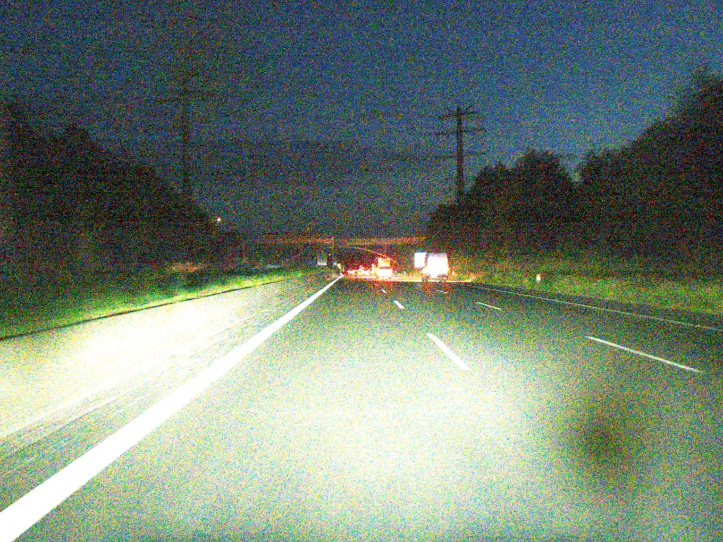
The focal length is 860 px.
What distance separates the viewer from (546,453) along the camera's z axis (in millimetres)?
7192

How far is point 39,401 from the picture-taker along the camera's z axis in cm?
862

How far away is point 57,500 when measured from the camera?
5.81 metres

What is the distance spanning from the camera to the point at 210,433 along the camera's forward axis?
813cm

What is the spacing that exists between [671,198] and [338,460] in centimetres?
4364

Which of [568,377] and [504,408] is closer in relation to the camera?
[504,408]

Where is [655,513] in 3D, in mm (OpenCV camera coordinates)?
(1888, 1481, 5485)

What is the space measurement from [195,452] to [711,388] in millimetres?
7048

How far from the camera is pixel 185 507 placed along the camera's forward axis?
18.3 ft

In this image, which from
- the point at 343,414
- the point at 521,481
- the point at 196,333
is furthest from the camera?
the point at 196,333

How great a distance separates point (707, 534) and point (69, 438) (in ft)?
17.9

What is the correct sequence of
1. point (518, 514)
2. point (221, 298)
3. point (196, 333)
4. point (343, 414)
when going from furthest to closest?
point (221, 298)
point (196, 333)
point (343, 414)
point (518, 514)

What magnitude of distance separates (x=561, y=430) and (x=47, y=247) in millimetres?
75452

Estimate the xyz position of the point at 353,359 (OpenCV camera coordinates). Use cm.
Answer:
(-13, 140, 1436)

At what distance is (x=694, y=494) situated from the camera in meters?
5.90

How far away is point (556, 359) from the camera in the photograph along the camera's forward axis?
47.5 feet

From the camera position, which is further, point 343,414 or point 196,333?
point 196,333

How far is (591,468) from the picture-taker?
667 cm

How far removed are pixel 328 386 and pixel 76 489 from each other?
534 centimetres

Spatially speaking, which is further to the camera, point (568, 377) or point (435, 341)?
point (435, 341)

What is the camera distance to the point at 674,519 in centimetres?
534

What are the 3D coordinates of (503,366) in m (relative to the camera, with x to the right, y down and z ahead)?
(2.23, 1.43, 13.48)

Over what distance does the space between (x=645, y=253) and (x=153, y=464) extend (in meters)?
47.4
